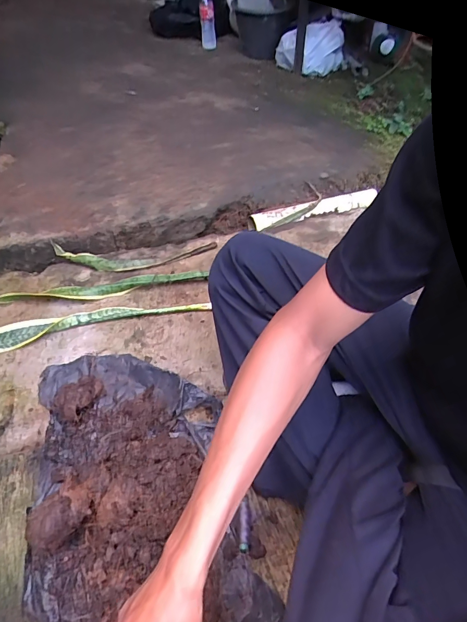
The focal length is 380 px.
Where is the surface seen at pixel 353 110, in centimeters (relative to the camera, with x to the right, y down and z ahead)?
(43.9, -73.6, 140.5)

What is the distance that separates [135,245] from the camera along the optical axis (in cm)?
107.5

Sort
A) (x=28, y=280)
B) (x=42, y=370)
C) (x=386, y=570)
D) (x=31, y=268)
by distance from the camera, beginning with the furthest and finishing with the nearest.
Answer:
(x=31, y=268) > (x=28, y=280) > (x=42, y=370) > (x=386, y=570)

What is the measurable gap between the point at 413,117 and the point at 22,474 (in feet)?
4.927

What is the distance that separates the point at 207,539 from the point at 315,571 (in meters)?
0.137

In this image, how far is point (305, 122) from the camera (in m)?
1.361

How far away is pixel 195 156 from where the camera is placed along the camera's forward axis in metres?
1.261

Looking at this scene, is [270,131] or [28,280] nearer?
[28,280]

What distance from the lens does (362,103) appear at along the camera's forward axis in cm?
142.3

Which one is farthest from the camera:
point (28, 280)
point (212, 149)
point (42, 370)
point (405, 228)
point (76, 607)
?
point (212, 149)

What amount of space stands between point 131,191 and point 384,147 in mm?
836

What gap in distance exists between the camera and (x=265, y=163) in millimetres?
1191

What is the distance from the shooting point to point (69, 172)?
1236mm

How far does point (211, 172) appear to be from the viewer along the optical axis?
1.173 meters

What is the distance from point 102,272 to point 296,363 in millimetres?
656

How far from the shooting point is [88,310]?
2.655ft

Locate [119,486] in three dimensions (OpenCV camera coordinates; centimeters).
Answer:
(-16.2, 24.9, 54.1)

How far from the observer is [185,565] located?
319 mm

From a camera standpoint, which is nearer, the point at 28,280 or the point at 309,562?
the point at 309,562

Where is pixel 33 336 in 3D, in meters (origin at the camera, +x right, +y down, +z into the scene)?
(-0.405, 0.051, 0.775)

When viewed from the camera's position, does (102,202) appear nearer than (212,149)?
Yes

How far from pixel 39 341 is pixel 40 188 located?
608 mm

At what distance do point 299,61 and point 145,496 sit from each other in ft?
5.365
